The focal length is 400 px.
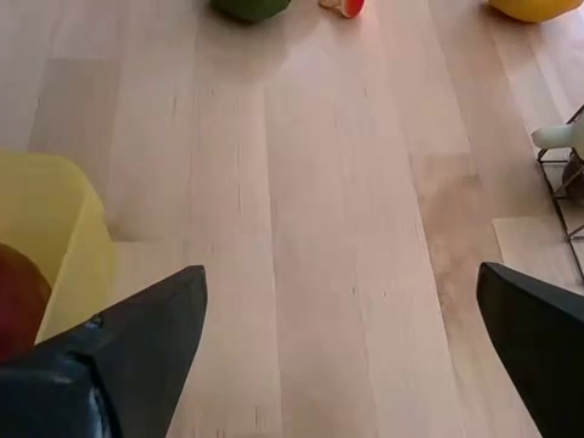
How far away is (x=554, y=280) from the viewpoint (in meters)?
0.25

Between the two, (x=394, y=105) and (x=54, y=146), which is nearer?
(x=54, y=146)

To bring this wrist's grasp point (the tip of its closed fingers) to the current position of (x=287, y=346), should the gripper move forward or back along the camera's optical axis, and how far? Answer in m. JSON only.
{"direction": "forward", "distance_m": 0.109}

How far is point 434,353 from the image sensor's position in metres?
0.23

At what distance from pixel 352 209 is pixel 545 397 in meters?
0.17

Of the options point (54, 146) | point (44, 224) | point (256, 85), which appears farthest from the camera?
point (256, 85)

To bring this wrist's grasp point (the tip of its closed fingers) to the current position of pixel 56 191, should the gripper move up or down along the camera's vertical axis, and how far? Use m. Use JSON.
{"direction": "up", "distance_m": 0.031}

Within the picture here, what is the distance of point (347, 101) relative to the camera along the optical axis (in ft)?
0.92

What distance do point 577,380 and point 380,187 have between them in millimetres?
192

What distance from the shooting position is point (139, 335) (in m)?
0.07

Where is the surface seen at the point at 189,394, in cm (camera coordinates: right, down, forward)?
(-5.3, 9.0, 20.5)

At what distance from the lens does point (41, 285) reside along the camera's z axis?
0.16 meters

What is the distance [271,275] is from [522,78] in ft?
0.83

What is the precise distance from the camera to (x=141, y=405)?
0.247ft

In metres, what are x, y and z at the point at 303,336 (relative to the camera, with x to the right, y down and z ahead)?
(0.007, 0.065, 0.221)

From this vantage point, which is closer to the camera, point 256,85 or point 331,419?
point 331,419

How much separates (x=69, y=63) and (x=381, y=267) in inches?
9.63

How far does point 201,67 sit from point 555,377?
27.0 cm

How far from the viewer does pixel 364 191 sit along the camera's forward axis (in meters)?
0.26

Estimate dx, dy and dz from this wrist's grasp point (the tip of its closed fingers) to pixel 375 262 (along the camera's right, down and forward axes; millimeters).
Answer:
(38, 7, 131)

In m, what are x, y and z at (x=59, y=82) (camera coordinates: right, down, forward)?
(-0.153, -0.090, 0.262)

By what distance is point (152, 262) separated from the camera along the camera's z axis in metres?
0.23

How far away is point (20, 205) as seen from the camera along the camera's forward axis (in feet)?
0.62

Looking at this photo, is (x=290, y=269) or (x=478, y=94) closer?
(x=290, y=269)

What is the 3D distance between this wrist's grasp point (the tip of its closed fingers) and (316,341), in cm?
12.2

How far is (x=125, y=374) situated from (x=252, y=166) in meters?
0.19

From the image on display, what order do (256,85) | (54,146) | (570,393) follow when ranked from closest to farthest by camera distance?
(570,393)
(54,146)
(256,85)
